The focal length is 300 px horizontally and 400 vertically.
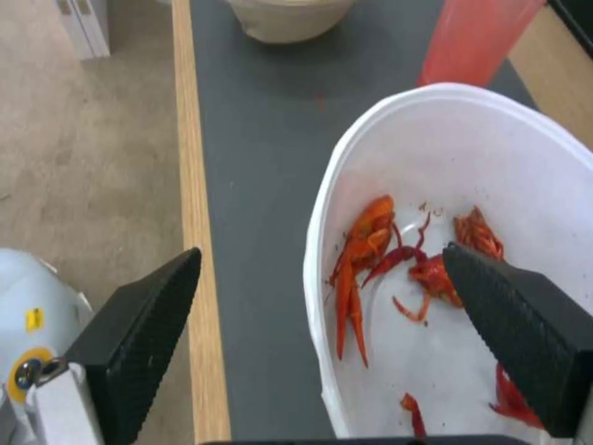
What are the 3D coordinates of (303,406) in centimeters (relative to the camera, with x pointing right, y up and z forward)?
(0.4, -9.8, 21.3)

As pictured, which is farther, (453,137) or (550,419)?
(453,137)

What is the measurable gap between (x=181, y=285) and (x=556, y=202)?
271mm

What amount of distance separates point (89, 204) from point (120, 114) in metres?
0.324

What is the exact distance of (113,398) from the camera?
0.226 ft

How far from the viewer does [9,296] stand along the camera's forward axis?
68.7 centimetres

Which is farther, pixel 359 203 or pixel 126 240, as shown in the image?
pixel 126 240

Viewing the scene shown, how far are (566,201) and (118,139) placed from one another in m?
1.346

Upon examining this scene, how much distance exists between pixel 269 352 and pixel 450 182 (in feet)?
0.615

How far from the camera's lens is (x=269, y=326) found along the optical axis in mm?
229

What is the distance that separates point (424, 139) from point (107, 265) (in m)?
1.079

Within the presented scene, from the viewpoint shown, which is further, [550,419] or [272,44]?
[272,44]

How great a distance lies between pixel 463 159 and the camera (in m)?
0.245

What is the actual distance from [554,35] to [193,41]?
0.508 m

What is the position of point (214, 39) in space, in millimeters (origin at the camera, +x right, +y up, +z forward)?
(-94, 153, 332)

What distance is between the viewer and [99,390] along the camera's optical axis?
68mm

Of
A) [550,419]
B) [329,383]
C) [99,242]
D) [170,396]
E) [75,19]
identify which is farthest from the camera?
[75,19]

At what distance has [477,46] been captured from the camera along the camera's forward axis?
0.828 ft

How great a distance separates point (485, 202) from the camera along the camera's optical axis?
0.852 feet

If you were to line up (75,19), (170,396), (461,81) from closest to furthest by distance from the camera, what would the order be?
(461,81) < (170,396) < (75,19)

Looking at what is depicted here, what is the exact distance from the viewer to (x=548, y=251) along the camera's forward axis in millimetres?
239

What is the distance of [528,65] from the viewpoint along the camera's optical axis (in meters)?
0.402

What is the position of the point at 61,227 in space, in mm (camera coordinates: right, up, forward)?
(-820, -12, 1024)
